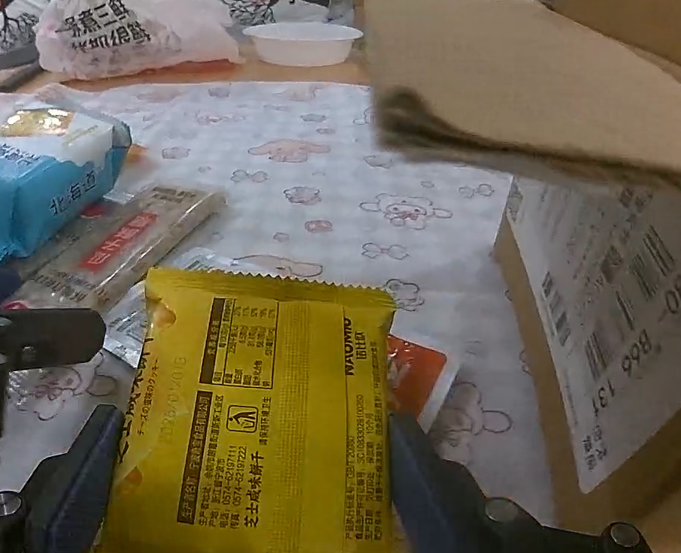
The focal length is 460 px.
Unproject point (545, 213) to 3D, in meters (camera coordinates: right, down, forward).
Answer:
(0.075, -0.023, 0.156)

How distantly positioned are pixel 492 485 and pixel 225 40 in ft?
1.59

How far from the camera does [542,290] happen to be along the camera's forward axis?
0.15 metres

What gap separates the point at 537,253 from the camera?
0.529 feet

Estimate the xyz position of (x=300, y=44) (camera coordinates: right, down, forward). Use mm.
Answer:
(-34, -256, 466)

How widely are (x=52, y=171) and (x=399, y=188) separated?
18.6cm

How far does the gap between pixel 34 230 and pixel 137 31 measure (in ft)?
1.10

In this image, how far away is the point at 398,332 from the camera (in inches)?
6.86

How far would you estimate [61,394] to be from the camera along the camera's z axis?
134 millimetres

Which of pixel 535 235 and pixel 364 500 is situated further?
pixel 535 235

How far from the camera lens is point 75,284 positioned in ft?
0.56

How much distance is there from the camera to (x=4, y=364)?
0.260 feet

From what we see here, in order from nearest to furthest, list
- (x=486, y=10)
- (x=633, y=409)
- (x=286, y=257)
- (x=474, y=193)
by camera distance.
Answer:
1. (x=633, y=409)
2. (x=486, y=10)
3. (x=286, y=257)
4. (x=474, y=193)

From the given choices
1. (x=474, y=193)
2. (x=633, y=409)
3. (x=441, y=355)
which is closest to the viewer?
(x=633, y=409)

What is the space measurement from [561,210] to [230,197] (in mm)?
170

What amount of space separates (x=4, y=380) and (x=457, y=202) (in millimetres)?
238

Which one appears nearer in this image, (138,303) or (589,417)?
(589,417)

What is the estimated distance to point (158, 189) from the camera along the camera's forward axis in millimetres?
229

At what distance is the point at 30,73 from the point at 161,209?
20.96 inches

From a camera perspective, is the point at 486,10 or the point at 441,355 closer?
the point at 486,10

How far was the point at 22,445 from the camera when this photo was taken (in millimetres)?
116

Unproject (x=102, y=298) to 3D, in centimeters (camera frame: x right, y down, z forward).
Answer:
(-9.4, 0.8, 16.8)

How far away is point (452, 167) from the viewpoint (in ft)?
0.98
